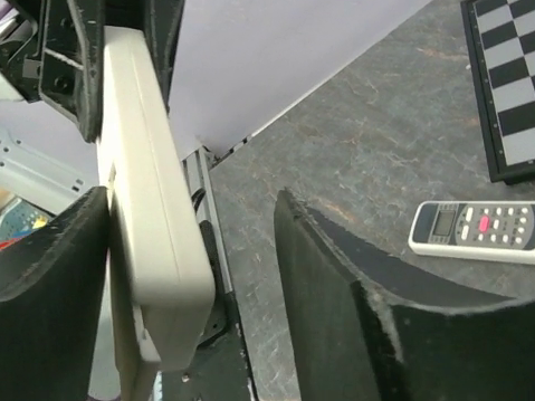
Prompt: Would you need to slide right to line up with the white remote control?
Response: Yes.

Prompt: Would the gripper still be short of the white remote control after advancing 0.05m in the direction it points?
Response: Yes.

